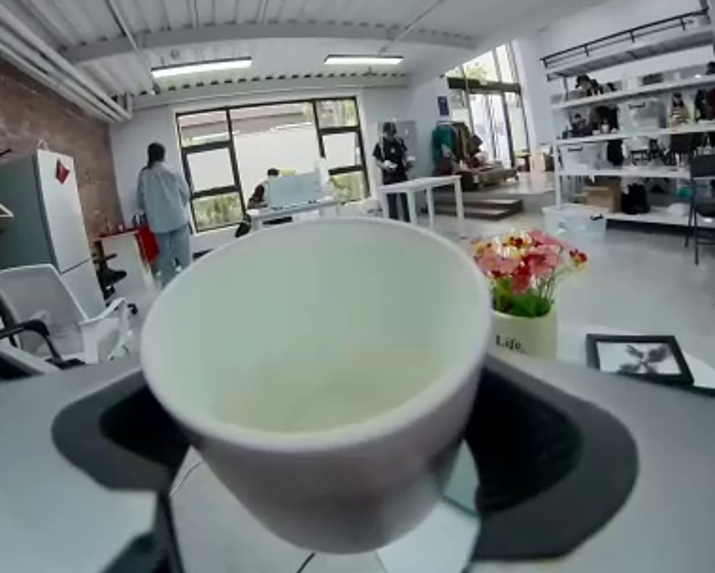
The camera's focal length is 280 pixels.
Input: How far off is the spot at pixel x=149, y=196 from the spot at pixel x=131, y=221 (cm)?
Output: approximately 236.5cm
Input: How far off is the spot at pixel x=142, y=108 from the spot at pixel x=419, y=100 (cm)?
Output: approximately 513.6cm
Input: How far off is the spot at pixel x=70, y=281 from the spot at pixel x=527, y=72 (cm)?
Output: approximately 734.5cm
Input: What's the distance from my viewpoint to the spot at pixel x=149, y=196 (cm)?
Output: approximately 205.4cm
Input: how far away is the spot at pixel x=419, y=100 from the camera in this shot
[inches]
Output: approximately 189.4in
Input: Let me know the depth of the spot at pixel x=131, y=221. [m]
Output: approximately 3.639m
